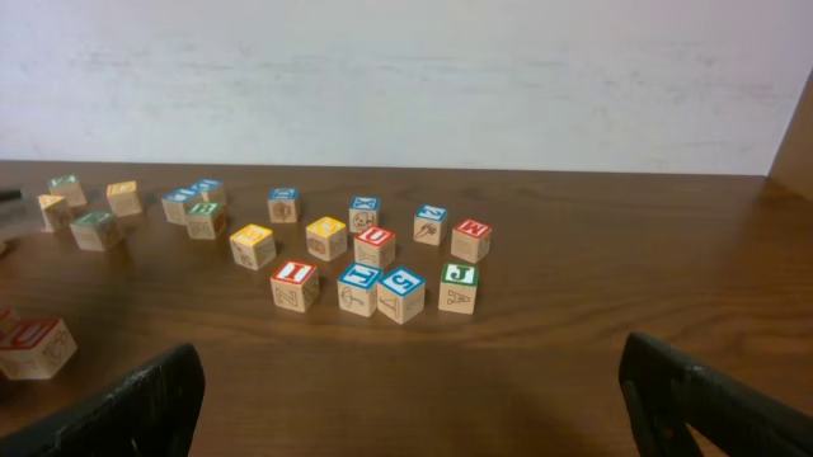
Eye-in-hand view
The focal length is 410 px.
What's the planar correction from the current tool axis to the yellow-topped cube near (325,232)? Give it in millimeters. 76 mm to the left; 100 mm down
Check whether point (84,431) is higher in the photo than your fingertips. no
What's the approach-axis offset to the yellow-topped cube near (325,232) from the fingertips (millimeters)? about 289 mm
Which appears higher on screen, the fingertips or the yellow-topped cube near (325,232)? the yellow-topped cube near (325,232)
